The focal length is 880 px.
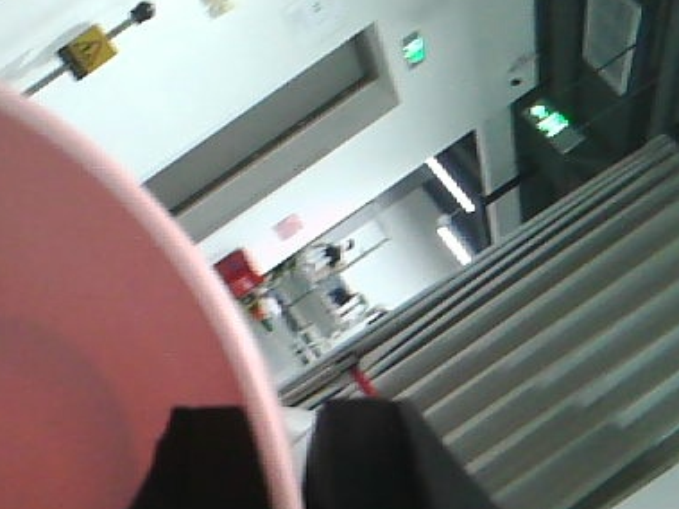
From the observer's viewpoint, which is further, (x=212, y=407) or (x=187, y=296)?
(x=187, y=296)

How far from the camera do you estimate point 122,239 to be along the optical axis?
13.7 cm

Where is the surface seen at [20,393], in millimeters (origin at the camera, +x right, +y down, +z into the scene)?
(-56, 24, 152)

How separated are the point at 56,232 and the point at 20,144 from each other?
19 millimetres

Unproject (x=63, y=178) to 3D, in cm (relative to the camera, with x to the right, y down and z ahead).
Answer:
(-4.2, -1.2, 13.1)

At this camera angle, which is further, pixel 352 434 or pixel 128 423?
pixel 128 423

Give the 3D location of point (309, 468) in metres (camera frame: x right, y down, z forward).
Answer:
(-0.004, 0.025, 0.104)

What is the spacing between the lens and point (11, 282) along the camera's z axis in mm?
149

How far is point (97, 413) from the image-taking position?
0.489 feet

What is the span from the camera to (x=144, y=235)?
0.13 meters

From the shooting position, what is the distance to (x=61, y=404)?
0.15m

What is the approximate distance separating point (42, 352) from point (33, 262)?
1.7 centimetres

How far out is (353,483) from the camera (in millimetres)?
96

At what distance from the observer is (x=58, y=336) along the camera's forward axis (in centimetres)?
15.2

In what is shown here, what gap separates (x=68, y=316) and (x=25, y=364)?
13 mm

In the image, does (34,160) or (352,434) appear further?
(34,160)

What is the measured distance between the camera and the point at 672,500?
268.0cm

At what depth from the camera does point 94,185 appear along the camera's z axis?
12.8 centimetres

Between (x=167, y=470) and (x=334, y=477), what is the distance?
18 millimetres
